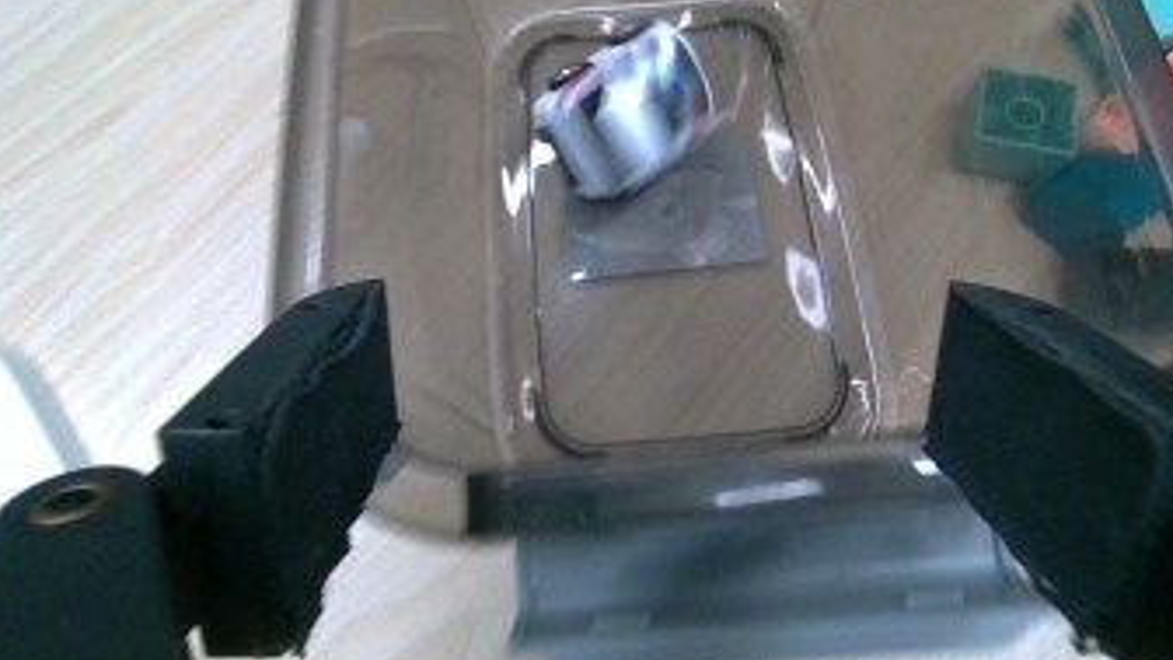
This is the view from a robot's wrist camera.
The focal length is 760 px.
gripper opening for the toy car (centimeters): 5.6
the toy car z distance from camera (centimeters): 25.6
